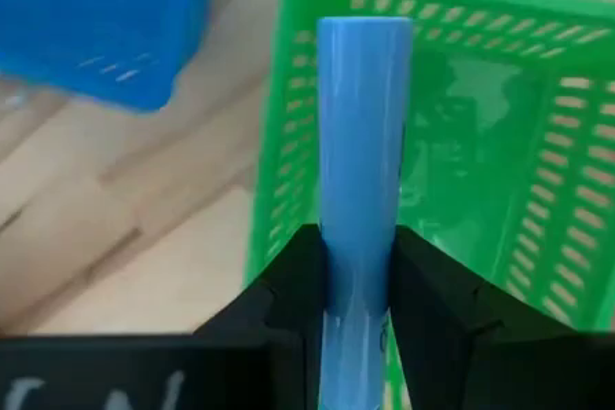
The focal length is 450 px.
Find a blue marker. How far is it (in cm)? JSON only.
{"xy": [363, 43], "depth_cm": 7.8}
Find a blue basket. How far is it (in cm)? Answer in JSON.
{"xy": [73, 11], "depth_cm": 17.6}
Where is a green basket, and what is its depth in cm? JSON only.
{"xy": [553, 76], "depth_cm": 16.8}
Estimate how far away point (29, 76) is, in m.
0.128
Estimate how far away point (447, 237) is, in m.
0.190
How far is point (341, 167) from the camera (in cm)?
8.7
